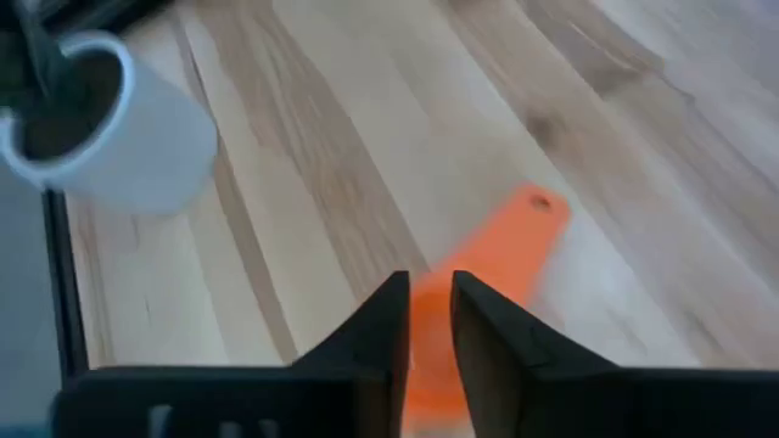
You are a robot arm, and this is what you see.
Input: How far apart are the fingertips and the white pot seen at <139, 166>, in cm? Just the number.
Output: 21.3
